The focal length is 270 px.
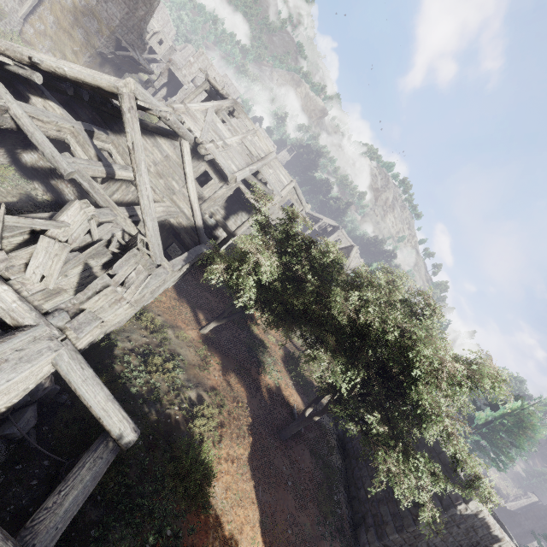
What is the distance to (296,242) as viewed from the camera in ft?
35.8

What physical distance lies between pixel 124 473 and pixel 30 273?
535 centimetres

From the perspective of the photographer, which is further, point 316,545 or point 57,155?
point 316,545

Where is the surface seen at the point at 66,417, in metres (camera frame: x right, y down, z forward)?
(-5.29, 3.68, 6.98)

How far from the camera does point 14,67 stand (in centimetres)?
809

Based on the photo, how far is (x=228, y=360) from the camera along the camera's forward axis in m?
13.1

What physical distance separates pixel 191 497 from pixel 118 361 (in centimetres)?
476

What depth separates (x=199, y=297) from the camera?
656 inches

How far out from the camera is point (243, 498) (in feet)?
27.7

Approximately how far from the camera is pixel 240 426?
1039 cm

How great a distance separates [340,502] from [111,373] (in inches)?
437

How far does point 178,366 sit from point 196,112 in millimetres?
14108

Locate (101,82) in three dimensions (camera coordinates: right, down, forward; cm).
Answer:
(-494, -548, 784)

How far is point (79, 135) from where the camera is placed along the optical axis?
405 inches

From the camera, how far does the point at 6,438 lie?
19.7 ft

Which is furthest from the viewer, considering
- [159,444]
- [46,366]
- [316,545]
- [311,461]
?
[311,461]

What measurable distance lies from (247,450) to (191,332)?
574 centimetres

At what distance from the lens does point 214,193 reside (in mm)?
16641

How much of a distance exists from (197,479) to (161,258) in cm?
677

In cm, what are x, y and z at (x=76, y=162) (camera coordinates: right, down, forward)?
(-644, -362, 895)

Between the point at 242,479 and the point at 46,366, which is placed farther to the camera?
the point at 242,479

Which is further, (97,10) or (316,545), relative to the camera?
(97,10)

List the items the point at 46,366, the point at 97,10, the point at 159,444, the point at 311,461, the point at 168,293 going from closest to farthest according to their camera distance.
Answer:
the point at 46,366
the point at 159,444
the point at 311,461
the point at 168,293
the point at 97,10
